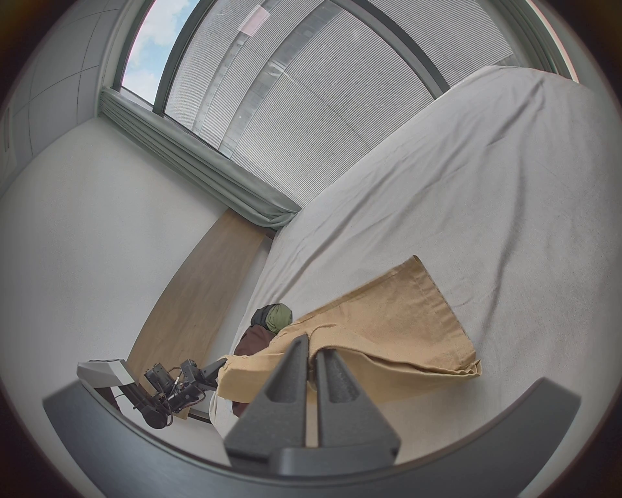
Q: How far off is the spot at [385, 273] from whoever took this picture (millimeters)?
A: About 337 millimeters
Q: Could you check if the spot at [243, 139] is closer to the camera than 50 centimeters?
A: No
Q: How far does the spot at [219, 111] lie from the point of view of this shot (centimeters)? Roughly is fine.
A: About 94 centimeters
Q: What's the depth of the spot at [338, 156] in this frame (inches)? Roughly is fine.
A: About 42 inches
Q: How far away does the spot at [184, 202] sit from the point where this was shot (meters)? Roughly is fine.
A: About 1.10 meters
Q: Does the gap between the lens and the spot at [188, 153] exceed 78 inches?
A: No
